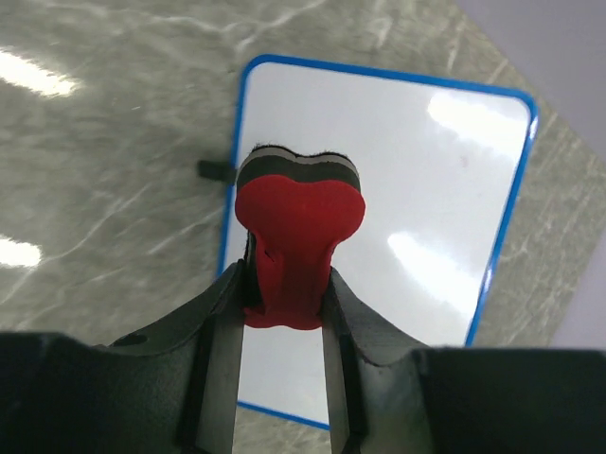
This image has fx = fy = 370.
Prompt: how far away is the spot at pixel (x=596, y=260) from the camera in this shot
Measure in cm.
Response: 74.2 cm

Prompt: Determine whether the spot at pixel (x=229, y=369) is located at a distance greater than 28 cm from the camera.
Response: No

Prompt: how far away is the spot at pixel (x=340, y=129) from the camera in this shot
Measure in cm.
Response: 26.4 cm

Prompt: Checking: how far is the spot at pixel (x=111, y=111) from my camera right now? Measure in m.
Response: 0.263 m

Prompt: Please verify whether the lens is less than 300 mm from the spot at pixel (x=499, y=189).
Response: Yes

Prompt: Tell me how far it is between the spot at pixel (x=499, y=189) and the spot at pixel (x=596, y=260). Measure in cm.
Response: 67.4 cm

